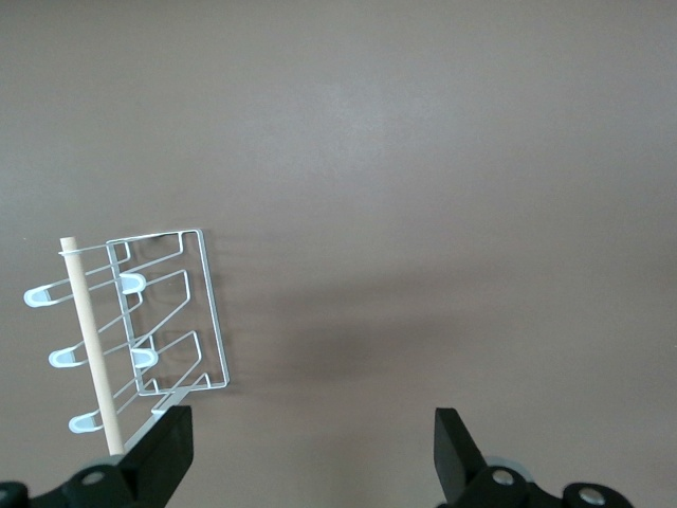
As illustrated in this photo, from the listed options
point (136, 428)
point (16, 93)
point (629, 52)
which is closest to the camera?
point (629, 52)

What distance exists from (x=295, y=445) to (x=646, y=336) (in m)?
0.511

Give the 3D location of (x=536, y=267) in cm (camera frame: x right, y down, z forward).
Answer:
(25.8, 1.1, 54.0)

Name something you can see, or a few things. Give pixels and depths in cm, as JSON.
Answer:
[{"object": "thin pale wooden rod", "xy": [93, 356], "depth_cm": 41.1}, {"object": "rack", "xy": [160, 329], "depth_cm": 57.9}]

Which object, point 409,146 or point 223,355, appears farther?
point 223,355

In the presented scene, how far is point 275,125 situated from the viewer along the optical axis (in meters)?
0.525

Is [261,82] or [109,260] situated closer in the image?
[261,82]

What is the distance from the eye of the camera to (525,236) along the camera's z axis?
534 mm

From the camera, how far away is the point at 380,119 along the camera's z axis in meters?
0.518

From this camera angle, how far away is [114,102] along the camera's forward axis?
20.88 inches

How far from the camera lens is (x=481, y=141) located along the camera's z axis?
51.7cm

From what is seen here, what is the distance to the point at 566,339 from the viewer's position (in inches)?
21.80

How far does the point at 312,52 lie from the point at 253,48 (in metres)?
0.075

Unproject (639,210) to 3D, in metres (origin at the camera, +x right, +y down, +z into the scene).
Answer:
(0.382, -0.062, 0.521)

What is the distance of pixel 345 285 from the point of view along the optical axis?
55.6 centimetres

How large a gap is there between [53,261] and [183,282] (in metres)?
0.188

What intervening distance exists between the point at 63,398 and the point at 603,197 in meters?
0.807

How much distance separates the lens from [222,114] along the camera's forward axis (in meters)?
0.526
